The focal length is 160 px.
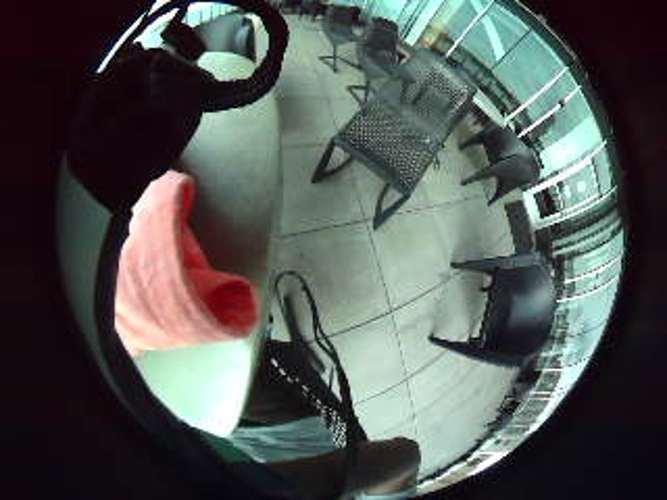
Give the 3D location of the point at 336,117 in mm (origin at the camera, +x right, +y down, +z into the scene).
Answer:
(0, -890, 1136)

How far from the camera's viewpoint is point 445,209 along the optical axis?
4.113 feet

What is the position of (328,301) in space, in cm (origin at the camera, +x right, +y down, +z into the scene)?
(-4.7, 41.6, 86.7)

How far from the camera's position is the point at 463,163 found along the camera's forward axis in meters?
1.527

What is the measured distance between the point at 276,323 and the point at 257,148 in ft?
3.021

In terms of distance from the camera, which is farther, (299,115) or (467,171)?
(467,171)

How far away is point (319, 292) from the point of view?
0.864m

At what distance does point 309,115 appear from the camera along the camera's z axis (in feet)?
3.524

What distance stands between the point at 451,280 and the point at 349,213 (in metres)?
1.041

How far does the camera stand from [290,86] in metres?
1.092

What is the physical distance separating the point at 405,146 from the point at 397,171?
133mm

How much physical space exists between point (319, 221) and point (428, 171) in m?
1.097

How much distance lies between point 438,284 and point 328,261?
0.903 metres

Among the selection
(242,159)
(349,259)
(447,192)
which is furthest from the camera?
(447,192)

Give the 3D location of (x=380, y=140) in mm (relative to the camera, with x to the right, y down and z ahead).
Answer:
(183, -367, 610)

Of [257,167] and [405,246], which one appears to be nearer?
[257,167]

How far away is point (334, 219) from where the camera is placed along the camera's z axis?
96.8 centimetres

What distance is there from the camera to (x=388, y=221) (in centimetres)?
106.7

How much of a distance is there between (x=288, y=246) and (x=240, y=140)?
2.583 feet

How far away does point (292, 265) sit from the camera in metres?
0.857

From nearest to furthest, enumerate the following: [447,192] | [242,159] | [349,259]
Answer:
[242,159] → [349,259] → [447,192]

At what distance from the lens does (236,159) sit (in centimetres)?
12.2

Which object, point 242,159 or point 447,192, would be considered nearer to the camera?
point 242,159
